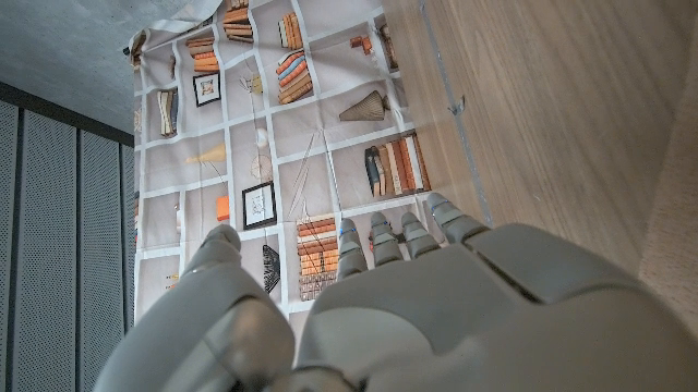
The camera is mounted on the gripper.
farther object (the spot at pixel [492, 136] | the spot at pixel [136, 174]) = the spot at pixel [136, 174]
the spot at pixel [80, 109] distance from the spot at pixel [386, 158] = 162.9 cm
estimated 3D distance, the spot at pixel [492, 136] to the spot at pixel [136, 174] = 97.5 cm
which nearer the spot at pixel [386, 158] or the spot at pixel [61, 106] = the spot at pixel [386, 158]
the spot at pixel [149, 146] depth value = 79.2 cm
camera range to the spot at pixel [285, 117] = 70.3 cm
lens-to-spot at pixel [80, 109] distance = 124.9 cm
